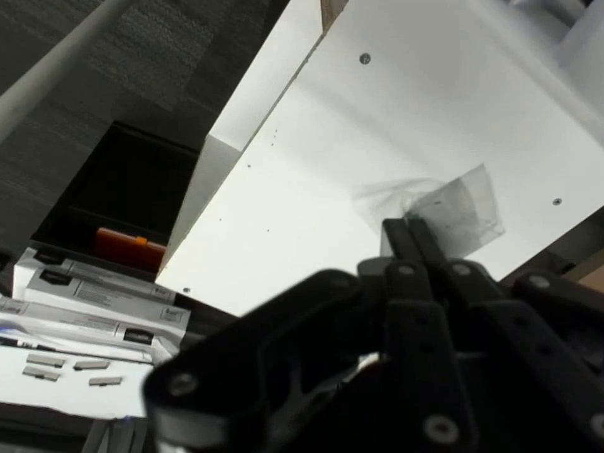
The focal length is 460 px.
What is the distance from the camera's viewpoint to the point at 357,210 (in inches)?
16.28

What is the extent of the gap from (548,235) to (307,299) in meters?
0.395

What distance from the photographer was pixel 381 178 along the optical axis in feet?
1.284

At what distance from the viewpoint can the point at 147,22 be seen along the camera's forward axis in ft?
3.574

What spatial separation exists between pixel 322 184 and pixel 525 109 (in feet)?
0.558

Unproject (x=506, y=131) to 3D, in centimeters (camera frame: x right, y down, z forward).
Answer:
(16.2, -7.5, 36.0)

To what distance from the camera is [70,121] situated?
126.6cm

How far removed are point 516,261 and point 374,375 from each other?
0.414 metres

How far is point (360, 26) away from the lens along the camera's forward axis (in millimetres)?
312

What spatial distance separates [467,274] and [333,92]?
24.8cm

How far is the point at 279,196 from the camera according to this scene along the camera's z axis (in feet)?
1.330

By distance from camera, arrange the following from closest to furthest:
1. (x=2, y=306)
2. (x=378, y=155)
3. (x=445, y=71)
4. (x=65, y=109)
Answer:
(x=445, y=71) → (x=378, y=155) → (x=2, y=306) → (x=65, y=109)

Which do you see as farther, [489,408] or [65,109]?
[65,109]

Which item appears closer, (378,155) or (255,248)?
(378,155)

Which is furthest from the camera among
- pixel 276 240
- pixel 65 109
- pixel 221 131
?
pixel 65 109

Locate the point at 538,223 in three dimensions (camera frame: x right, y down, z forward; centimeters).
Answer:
(21.9, -0.3, 42.0)

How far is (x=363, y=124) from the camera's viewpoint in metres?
0.359

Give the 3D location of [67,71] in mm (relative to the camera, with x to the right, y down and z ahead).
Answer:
(-326, -216, 657)

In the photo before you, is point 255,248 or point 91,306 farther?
point 91,306

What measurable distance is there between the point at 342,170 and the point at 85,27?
55.0 cm

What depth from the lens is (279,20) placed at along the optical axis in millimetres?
596

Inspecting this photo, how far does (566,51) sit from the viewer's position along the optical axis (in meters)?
0.160

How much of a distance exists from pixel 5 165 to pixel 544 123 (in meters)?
1.464
